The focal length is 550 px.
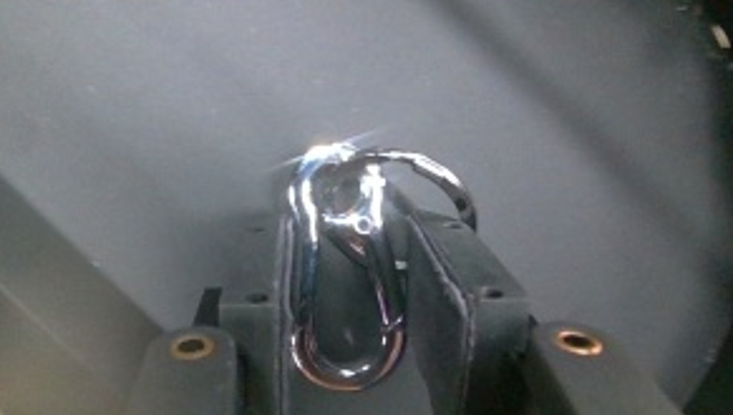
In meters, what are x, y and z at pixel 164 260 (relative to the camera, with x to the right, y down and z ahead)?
(-0.042, 0.011, 0.110)

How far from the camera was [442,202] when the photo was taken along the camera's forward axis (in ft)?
0.382

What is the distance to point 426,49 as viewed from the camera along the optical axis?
120 millimetres

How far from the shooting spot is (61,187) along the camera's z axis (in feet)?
0.344

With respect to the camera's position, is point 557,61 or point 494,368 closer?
point 494,368

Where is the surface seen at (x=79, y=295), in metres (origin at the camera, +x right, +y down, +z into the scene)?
(-0.059, 0.018, 0.106)

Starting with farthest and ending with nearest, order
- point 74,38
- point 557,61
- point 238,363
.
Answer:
1. point 557,61
2. point 74,38
3. point 238,363

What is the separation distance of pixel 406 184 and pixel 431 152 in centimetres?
1.8

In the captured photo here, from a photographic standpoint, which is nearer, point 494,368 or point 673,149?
point 494,368

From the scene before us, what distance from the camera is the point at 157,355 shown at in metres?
0.067

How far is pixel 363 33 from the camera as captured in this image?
0.117m

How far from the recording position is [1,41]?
102 millimetres

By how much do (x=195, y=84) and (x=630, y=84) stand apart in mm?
95

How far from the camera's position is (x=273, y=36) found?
11.3 centimetres

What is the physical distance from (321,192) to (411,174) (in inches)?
0.80

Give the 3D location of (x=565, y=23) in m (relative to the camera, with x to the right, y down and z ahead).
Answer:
(0.043, -0.040, 0.126)

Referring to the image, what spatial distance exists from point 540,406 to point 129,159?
3.41 inches

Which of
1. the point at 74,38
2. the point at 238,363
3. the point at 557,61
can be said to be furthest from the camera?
the point at 557,61

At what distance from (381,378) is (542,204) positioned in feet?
0.171

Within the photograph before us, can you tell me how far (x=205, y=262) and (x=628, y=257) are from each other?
0.094 meters

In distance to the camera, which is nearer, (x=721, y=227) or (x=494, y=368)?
(x=494, y=368)

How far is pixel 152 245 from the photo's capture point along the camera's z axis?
0.109 metres

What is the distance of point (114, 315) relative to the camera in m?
0.108
